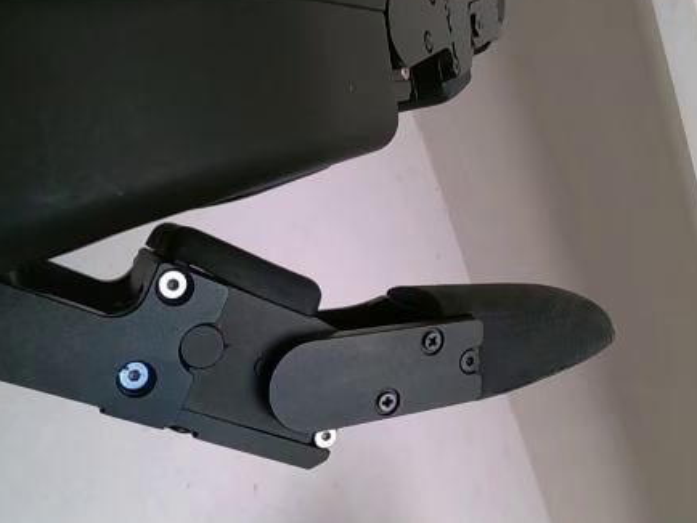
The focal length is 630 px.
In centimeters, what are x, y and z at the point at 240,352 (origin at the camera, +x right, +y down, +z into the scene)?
(-1.4, 1.2, 8.1)

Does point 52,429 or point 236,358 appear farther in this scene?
point 52,429

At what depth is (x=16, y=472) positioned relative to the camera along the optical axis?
0.160m

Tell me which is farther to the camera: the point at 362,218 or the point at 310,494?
the point at 362,218

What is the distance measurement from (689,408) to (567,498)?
0.125m

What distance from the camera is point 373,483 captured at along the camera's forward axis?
11.82 inches

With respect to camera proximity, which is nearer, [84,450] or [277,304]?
[277,304]

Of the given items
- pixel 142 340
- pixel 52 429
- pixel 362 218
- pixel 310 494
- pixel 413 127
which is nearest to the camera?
pixel 142 340

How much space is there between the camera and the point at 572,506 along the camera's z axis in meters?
0.518

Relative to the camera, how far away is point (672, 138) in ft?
1.364

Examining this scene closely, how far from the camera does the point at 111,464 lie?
0.184 m

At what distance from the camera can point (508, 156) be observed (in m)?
0.473

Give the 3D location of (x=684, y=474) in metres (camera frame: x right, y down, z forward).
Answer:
(0.260, 0.164, 0.480)

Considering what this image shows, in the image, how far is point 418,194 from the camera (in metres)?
0.458

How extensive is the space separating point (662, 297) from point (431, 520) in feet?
0.793

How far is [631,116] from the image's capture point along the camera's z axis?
42.5 centimetres

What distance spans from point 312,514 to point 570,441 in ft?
1.054

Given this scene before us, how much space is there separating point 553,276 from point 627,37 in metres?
0.174

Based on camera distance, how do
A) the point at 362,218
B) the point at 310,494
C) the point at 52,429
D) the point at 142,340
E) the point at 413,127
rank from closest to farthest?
the point at 142,340, the point at 52,429, the point at 310,494, the point at 362,218, the point at 413,127

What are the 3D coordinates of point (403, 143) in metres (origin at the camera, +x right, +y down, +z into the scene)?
(0.040, -0.086, 0.463)

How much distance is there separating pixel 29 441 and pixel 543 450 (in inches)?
17.35

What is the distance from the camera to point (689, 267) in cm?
43.4

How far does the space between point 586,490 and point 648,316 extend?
15.9cm
